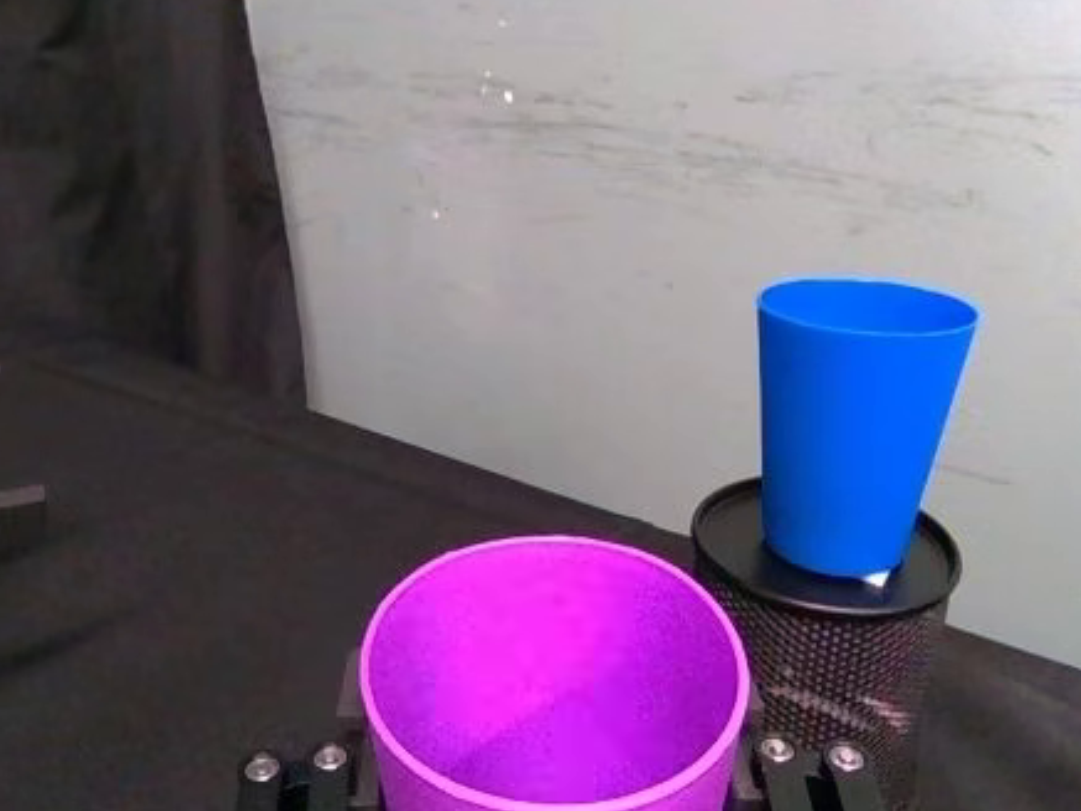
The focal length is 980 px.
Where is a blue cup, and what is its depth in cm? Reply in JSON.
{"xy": [862, 354], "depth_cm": 26.7}
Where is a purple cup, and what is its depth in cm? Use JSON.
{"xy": [555, 686], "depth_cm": 17.2}
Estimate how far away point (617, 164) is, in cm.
77.4
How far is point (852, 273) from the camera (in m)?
0.678
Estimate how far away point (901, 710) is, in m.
0.304
